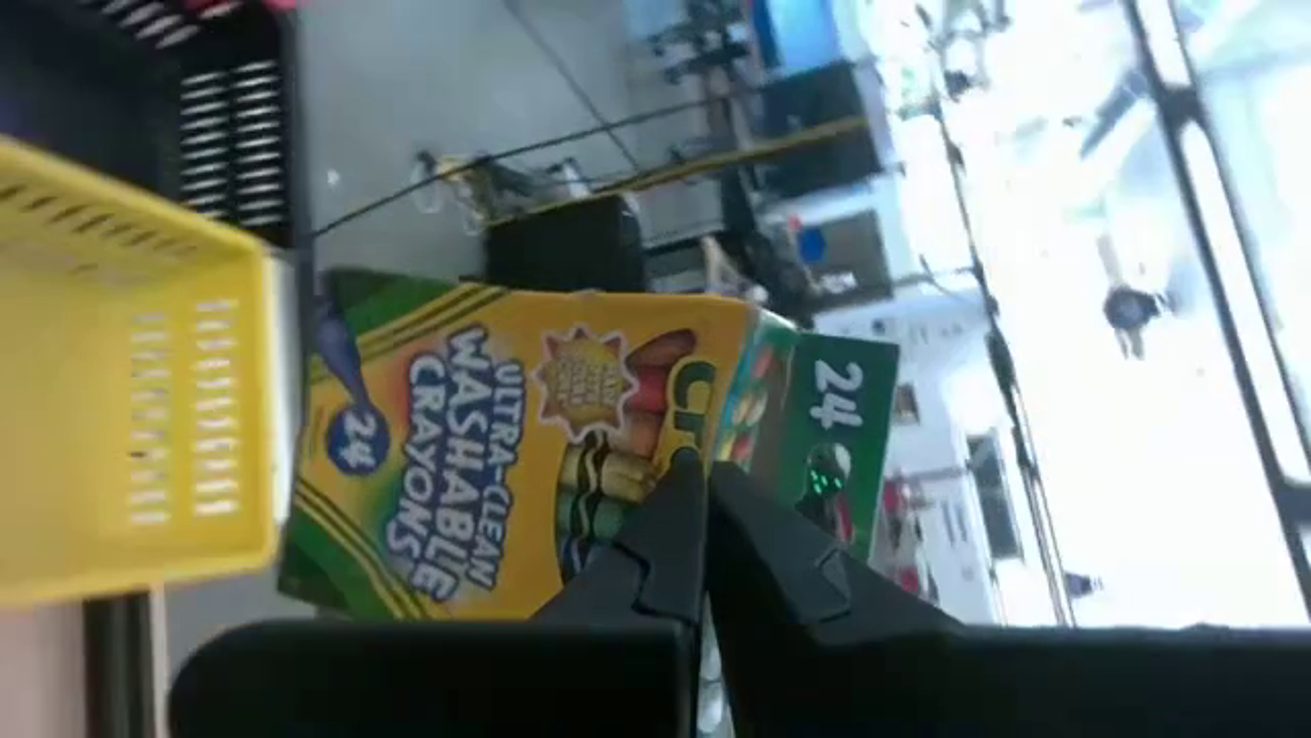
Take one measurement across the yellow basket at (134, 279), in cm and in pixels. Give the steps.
Physical size ≈ 11.8 cm
Edges: (137, 191), (137, 587)
Apparent size = 587 - 191 = 396 px
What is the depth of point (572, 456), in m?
0.117
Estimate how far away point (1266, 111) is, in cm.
241.6
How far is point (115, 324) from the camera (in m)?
0.237
